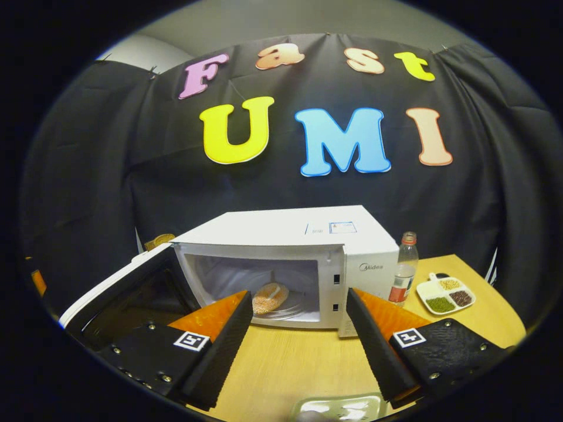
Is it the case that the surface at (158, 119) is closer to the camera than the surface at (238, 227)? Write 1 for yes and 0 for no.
0
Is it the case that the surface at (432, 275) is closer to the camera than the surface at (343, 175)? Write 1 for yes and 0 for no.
1
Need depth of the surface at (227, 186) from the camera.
About 71.7 centimetres.
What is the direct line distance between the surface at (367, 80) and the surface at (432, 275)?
About 85.5 centimetres.
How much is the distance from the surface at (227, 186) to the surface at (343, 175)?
About 44.0 centimetres.
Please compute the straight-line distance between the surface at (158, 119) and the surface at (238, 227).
About 89.6 centimetres.
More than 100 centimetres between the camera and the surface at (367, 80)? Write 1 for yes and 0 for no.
0
